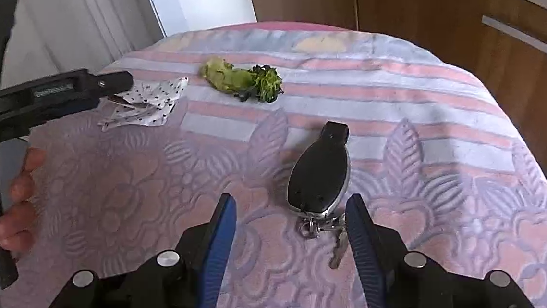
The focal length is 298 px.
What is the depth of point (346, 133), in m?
0.206
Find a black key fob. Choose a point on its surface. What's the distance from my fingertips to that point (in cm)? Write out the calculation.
Where the fingertips would meet: pixel (295, 214), depth: about 12.9 cm
Black key fob: pixel (318, 175), depth: about 18.4 cm
Ahead = object depth - fingertip depth = 18.4 - 12.9 = 5.5 cm
Right of the fingertips: about 1.5 cm
Down from the fingertips: about -1.0 cm
Total distance = sqrt(ahead^2 + right^2 + down^2) = sqrt(5.5^2 + 1.5^2 + (-1.0)^2) = 5.8 cm
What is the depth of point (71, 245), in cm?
17.8
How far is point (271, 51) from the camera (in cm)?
30.1
